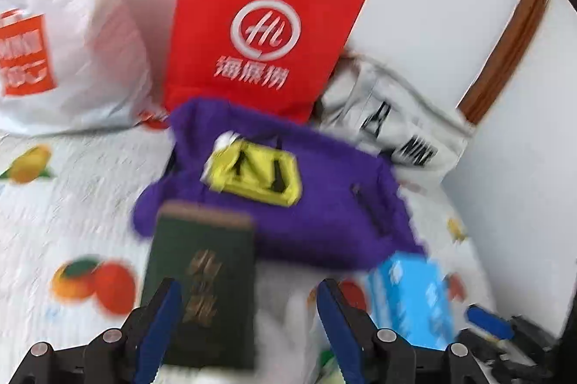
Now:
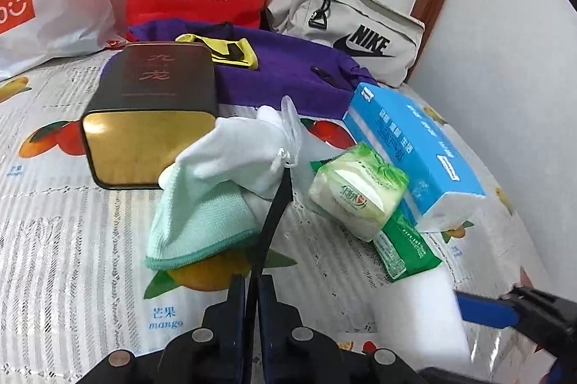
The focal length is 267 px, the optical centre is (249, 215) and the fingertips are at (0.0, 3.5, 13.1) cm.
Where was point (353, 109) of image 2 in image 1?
[379, 273]
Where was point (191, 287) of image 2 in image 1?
out of view
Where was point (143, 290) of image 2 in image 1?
out of view
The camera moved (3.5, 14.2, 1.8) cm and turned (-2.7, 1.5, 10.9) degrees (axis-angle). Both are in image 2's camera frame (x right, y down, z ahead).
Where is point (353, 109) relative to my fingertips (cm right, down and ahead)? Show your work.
In image 1: (379, 273)
Lens distortion: too large to triangulate
Estimated depth: about 25.9 cm
Right of the camera: about 11.4 cm
Down from the camera: about -11.5 cm
From the fingertips = (right, down, depth) - fingertips = (11.4, -11.5, 25.9) - (0.0, 3.5, 13.1) = (11.4, -15.0, 12.8) cm
Between the fingers? no
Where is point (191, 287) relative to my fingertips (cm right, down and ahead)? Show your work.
In image 1: out of view, so can't triangulate
Estimated depth: about 13.5 cm
Right of the camera: about -3.0 cm
Down from the camera: about 3.8 cm
From the fingertips = (right, down, depth) - fingertips = (-3.0, 3.8, 13.5) - (0.0, 3.5, 13.1) = (-3.0, 0.3, 0.4) cm
Between the fingers? maybe
